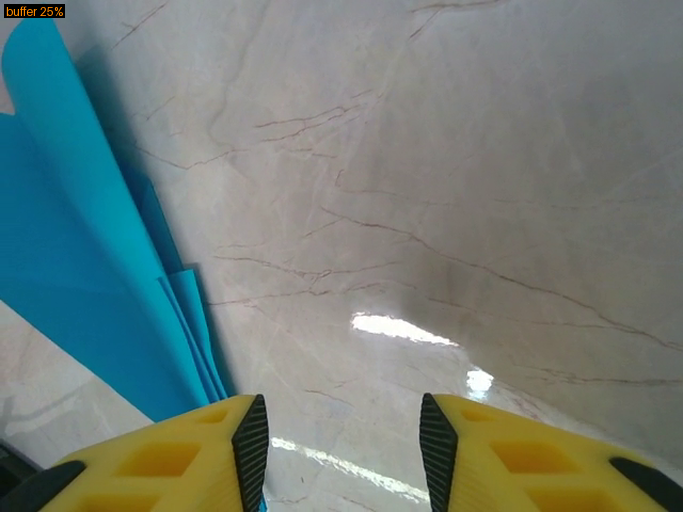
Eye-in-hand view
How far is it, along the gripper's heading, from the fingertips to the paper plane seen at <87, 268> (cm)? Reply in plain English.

Close to 7.8 cm.

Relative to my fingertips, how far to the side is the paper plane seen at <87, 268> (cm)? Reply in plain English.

My estimate is 10.1 cm left.

